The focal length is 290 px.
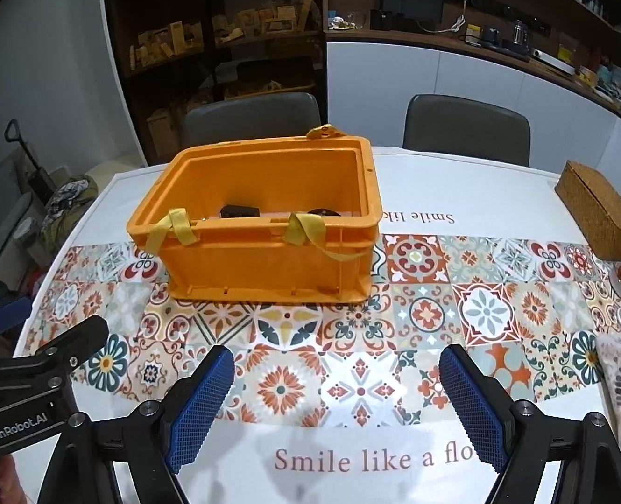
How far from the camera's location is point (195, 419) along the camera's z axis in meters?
0.081

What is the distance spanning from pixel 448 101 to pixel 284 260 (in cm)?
59.0

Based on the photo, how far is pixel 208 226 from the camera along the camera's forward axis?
27.8 centimetres

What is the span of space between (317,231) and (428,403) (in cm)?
22.8

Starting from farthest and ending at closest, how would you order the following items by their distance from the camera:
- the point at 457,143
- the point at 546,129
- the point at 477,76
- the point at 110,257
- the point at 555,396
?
the point at 546,129 > the point at 477,76 > the point at 457,143 > the point at 110,257 > the point at 555,396

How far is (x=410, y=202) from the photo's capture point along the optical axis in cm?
50.8

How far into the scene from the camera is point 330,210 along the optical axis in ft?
1.557

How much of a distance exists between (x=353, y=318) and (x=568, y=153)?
147.4 centimetres

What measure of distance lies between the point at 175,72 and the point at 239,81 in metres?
0.411

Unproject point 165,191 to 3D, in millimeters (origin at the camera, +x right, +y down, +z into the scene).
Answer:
(-203, -86, 361)

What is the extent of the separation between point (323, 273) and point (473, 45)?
124.2 cm

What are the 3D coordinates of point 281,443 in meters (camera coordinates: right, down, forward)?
(-0.036, 0.204, 0.259)

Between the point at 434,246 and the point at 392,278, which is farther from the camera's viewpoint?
the point at 434,246

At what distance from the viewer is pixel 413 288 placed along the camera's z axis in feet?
1.249

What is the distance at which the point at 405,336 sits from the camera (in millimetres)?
334

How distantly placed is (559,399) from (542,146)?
1.246 metres

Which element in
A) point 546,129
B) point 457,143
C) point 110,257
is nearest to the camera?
point 110,257

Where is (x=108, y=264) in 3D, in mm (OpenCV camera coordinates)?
(-399, 17, 463)

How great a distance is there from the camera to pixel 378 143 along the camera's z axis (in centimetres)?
103.8

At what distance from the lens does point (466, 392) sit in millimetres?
82

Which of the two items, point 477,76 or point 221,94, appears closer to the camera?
point 477,76

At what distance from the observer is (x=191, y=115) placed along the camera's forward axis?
26.26 inches
